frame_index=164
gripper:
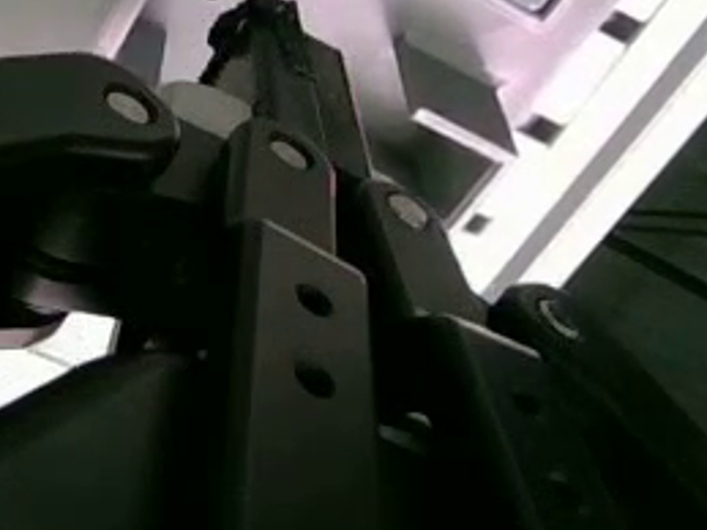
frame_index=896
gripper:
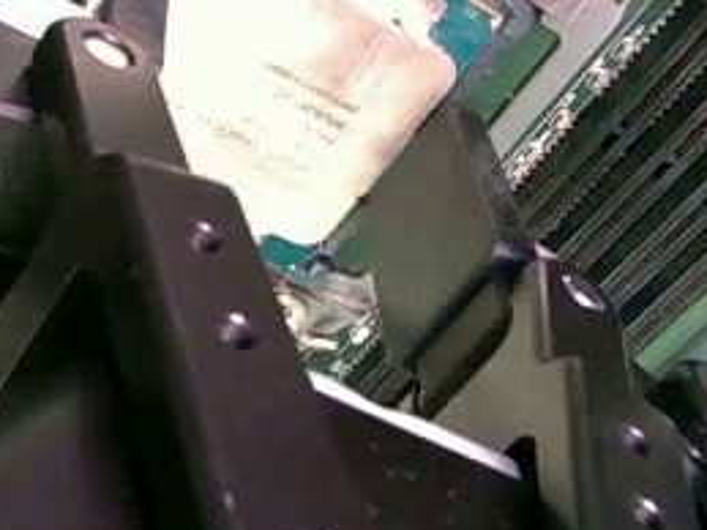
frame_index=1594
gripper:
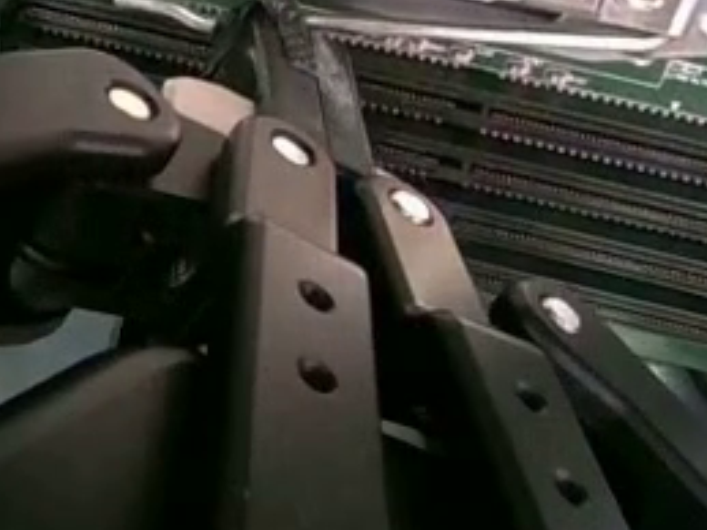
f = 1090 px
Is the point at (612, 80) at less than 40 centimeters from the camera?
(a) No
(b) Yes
b

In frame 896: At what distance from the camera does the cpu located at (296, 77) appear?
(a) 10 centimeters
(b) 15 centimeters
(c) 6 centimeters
b

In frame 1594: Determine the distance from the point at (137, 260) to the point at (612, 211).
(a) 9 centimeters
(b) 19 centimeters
a

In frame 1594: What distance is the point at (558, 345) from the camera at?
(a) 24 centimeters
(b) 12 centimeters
b

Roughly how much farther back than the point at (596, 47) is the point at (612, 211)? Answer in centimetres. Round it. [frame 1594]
2 centimeters

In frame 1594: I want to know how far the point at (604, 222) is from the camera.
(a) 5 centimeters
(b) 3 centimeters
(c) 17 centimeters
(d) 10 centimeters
c

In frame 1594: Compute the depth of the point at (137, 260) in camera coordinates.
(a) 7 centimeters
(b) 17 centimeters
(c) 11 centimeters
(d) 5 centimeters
c

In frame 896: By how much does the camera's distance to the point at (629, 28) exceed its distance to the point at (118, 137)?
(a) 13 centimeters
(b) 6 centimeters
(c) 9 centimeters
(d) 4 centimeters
b

